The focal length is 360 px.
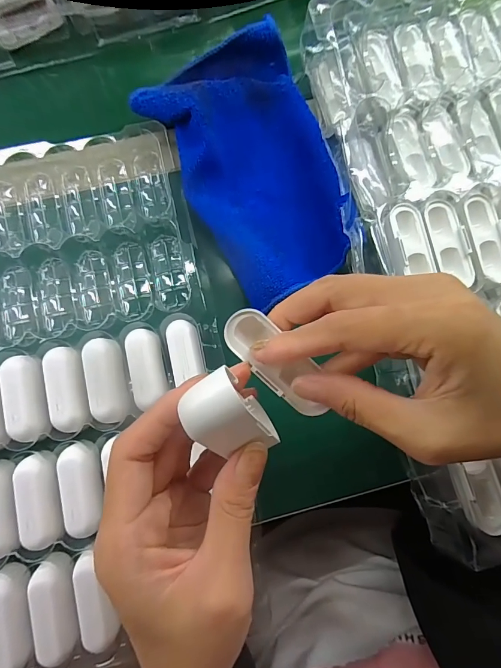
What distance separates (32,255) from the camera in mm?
299

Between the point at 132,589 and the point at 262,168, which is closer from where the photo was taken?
the point at 132,589

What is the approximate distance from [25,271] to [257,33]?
27.7cm

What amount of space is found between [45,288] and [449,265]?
1.038 ft

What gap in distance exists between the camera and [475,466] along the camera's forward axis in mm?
227

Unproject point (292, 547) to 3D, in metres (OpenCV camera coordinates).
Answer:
(0.043, 0.215, 0.362)

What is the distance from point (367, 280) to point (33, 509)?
0.874 feet

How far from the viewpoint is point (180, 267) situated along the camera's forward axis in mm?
304

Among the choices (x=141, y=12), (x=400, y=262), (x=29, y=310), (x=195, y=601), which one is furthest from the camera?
(x=141, y=12)

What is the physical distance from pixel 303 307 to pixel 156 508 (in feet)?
0.37

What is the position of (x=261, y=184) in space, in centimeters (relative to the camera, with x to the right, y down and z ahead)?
(1.0, -12.8, 30.9)

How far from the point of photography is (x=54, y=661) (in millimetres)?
240

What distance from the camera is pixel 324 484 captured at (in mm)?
321

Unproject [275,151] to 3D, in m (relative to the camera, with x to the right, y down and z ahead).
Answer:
(0.022, -0.159, 0.314)

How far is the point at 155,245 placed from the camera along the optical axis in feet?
0.99

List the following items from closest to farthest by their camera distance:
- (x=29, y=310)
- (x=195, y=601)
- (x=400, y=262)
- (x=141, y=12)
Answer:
(x=195, y=601)
(x=400, y=262)
(x=29, y=310)
(x=141, y=12)

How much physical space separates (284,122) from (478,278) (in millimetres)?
203

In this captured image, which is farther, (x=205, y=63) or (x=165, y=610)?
(x=205, y=63)

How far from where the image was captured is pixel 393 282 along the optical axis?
158 mm

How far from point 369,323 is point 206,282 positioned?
0.620ft

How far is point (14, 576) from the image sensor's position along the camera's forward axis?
0.824 ft

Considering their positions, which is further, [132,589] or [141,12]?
[141,12]

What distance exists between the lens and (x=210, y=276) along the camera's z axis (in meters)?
0.31
